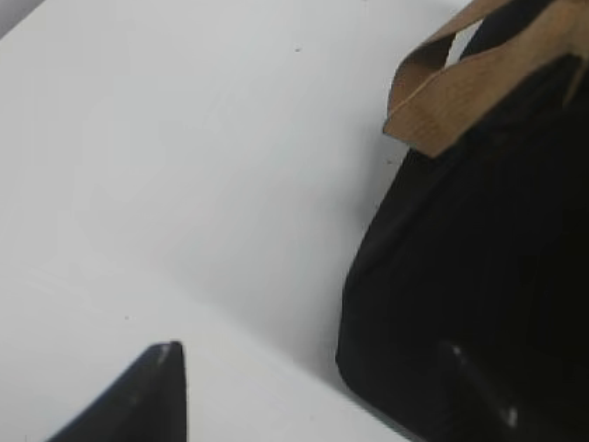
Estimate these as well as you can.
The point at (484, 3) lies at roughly 264 millimeters from the camera.
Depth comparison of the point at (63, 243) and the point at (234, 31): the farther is the point at (234, 31).
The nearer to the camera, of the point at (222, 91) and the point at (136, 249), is the point at (136, 249).
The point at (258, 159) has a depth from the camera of 358 millimeters.
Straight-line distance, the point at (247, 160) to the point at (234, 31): 89 millimeters.
